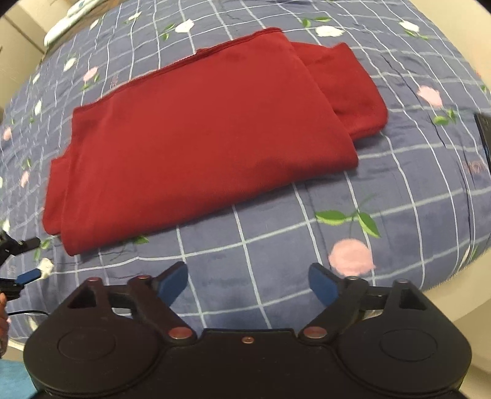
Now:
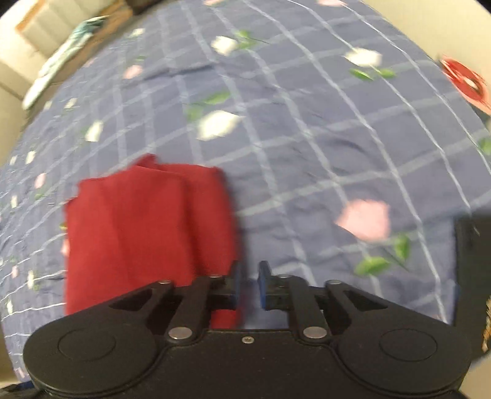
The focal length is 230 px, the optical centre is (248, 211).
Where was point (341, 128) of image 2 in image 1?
[406, 53]
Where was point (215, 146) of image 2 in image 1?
[331, 41]
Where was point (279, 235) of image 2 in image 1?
[387, 91]
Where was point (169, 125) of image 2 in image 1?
[284, 26]
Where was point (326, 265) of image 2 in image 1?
[417, 111]
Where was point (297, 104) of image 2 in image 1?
[378, 36]
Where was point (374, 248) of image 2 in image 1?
[438, 110]
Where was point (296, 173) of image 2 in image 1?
[387, 65]
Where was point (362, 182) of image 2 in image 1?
[423, 79]
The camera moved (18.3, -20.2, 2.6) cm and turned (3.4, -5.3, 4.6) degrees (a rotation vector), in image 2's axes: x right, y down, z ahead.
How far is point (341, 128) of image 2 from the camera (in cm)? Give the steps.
In image 1: (406, 53)
Lens distortion: too large to triangulate
Estimated depth ≈ 22.9 cm
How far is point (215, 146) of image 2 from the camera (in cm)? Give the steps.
In image 1: (331, 41)
Lens distortion: too large to triangulate
Estimated depth ≈ 26.6 cm
